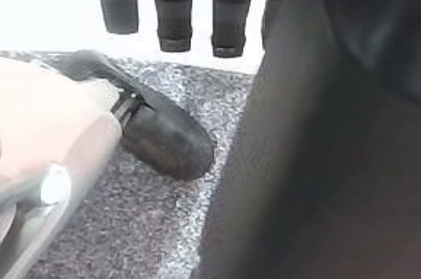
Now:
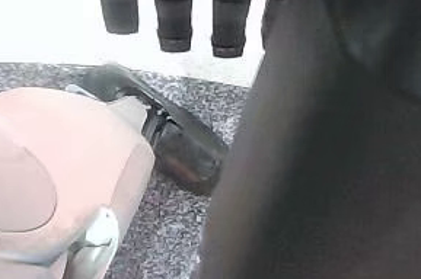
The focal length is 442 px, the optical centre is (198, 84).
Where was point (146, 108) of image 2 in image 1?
[118, 90]
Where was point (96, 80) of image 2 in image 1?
[69, 64]
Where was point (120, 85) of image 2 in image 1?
[92, 68]
